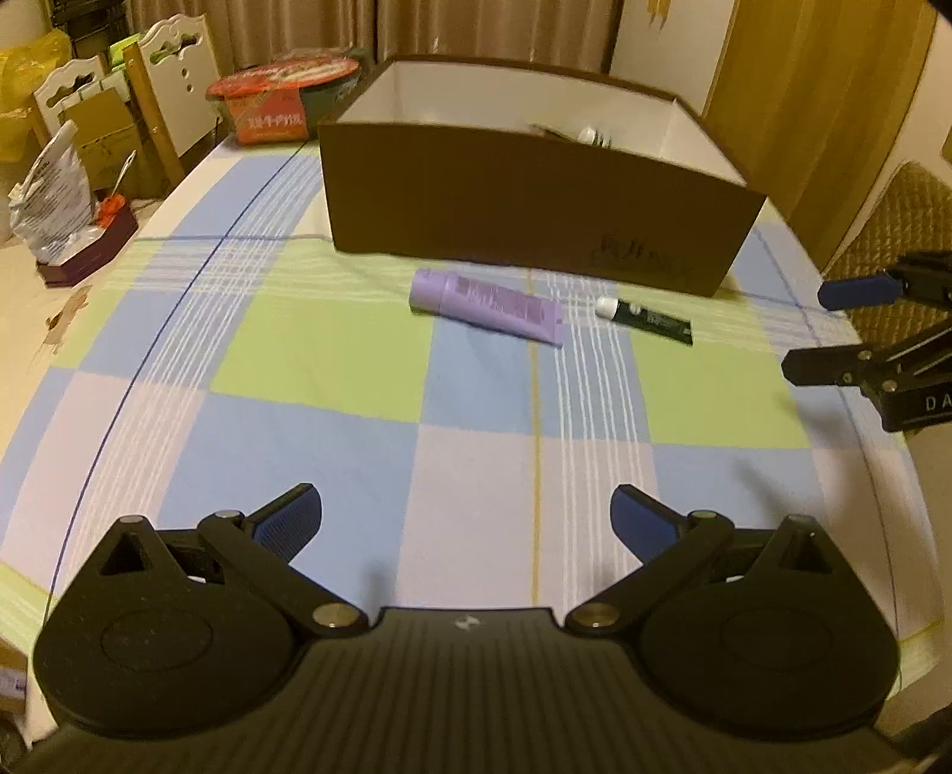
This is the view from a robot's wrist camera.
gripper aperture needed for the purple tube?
About 3.1 cm across.
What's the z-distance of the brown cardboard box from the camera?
It's 30.8 cm away.
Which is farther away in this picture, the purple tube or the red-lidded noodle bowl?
It would be the red-lidded noodle bowl.
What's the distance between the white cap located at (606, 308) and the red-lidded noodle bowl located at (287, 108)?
I'd say 43.3 cm.
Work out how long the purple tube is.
close to 11.0 cm
